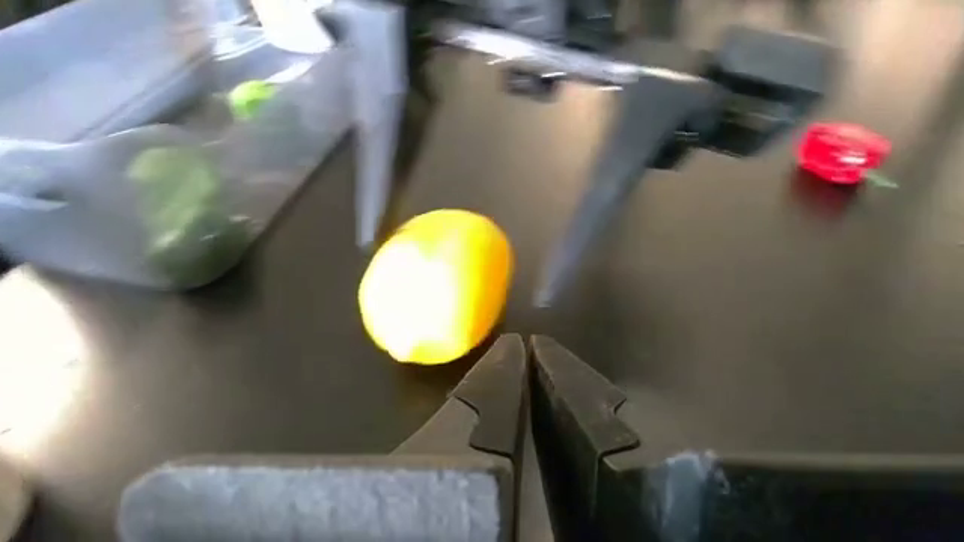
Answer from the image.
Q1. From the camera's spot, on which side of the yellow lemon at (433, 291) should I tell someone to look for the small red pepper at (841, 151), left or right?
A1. Right

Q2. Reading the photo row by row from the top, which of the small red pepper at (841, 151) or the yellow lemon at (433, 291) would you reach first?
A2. The small red pepper

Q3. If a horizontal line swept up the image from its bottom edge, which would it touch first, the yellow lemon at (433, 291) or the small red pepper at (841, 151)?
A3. The yellow lemon

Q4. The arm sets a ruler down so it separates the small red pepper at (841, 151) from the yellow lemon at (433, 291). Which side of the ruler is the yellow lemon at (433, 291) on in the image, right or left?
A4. Left

